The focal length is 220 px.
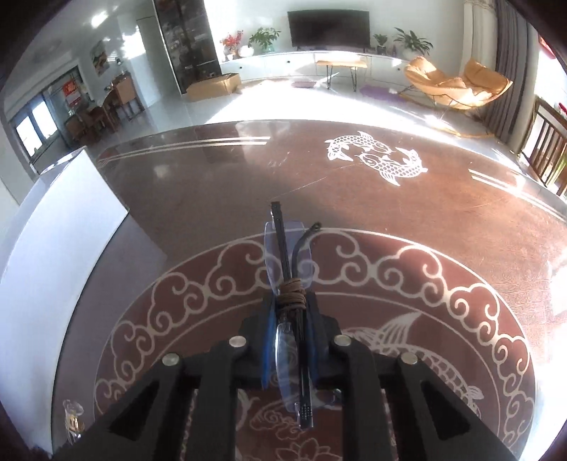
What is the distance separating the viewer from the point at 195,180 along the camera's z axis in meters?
0.224

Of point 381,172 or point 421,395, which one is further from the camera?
point 381,172

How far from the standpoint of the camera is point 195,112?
190.7cm

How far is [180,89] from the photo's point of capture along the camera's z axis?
2.360 meters

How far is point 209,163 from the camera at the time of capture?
0.240m

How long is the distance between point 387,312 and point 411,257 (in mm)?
47

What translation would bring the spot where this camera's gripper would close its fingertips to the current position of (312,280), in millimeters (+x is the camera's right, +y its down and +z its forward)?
(15, -12, 12)

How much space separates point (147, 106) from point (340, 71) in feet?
11.167

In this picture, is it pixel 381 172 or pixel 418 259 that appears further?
pixel 381 172

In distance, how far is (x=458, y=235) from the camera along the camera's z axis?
14.4cm

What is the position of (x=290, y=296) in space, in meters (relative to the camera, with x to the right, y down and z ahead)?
(0.002, 0.028, 0.112)

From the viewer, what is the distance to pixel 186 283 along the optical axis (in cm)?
15.1

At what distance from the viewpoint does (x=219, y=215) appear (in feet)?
0.610

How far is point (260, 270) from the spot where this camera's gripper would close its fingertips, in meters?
0.034

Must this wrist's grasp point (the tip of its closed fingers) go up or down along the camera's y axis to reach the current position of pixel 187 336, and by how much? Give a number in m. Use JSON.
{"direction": "down", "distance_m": 0.027}

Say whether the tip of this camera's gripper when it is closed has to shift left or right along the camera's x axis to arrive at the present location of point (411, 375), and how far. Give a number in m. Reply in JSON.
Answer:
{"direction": "right", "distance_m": 0.042}

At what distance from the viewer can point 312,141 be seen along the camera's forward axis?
0.239m

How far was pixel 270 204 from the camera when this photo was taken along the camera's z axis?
0.610 feet

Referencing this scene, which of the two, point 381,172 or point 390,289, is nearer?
point 390,289

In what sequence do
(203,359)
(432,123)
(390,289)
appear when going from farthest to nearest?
(432,123) → (390,289) → (203,359)

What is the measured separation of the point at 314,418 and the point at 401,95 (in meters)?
2.234

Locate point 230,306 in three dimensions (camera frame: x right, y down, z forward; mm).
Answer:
(-38, 42, 137)

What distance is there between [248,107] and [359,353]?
209.1 cm

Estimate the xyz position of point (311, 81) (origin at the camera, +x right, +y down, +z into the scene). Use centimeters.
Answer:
(26.9, -181.9, 194.0)

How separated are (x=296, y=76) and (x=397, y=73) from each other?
1.134 m

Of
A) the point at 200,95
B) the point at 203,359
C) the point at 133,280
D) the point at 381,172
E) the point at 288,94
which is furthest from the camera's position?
the point at 200,95

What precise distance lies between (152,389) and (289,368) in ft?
0.249
